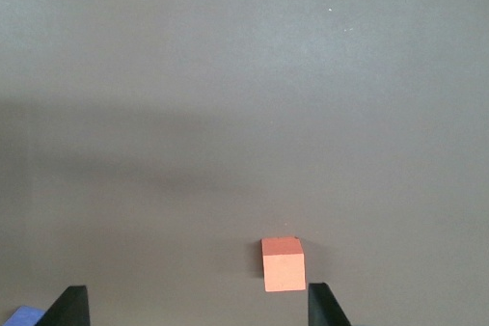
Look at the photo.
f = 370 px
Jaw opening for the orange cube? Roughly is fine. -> Approx. 6 centimeters.
